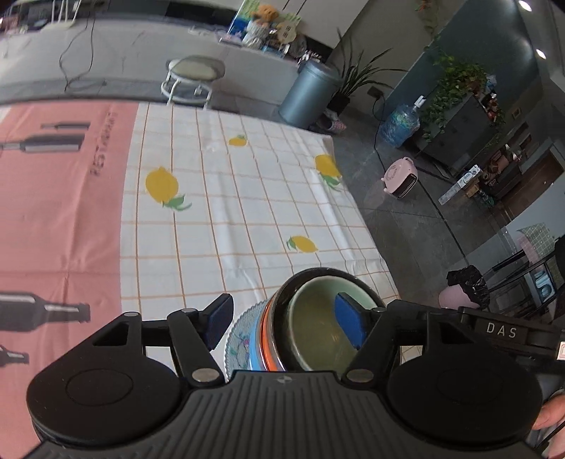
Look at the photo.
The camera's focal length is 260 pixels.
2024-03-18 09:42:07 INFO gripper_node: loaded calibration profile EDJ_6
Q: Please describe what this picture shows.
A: A black gripper is over a nested stack of round bowl-like items on a table with a white grid-patterned cloth with yellow lemons and a pink section, with a stool, a grey bin and plants in the room behind.
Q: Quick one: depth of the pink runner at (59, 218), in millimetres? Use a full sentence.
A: The pink runner at (59, 218) sits 222 mm from the camera.
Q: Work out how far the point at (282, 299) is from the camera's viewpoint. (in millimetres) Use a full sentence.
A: The distance from the camera to the point at (282, 299) is 187 mm.
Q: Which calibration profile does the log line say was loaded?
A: The log line says profile EDJ_6 was loaded.
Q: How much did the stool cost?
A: The photo can't tell us what the stool cost.
